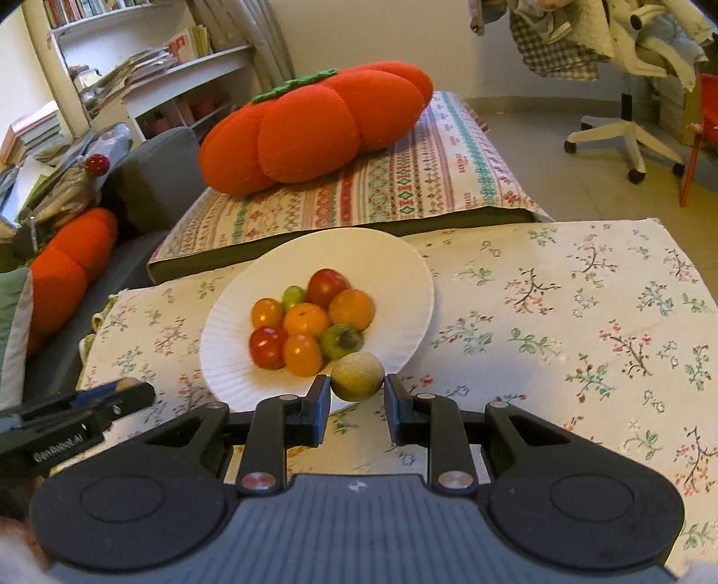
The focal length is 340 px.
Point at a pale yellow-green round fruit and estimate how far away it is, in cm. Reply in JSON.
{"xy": [357, 373], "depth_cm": 13.6}
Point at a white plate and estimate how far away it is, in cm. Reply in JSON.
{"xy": [380, 264], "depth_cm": 30.6}
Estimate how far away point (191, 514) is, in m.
0.043
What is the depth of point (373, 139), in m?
0.357
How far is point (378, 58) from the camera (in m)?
1.447
